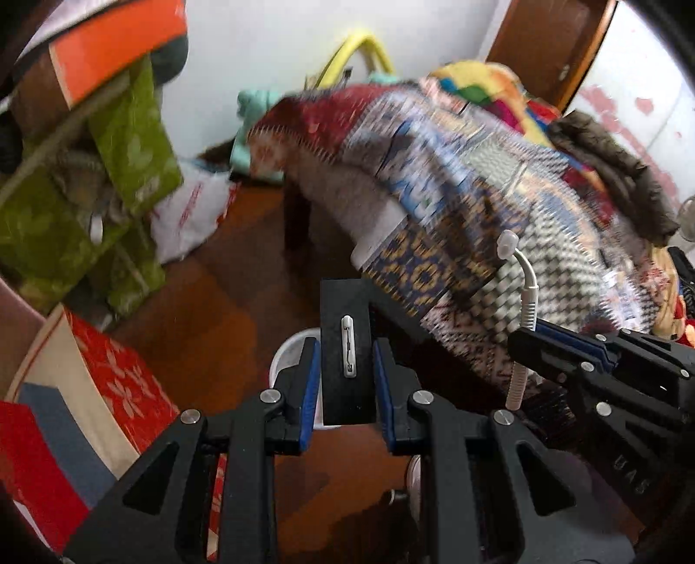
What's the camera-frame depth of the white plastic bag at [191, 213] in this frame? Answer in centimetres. Roughly 65.4 centimetres from the viewpoint.
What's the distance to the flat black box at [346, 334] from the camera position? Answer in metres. It's roughly 0.122 metres from the lens.
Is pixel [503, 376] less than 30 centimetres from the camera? no
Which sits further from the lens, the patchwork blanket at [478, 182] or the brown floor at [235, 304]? I think the brown floor.
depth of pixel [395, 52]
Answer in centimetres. Looks like 113.0 centimetres.
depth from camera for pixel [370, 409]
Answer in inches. Looks like 4.2 inches.
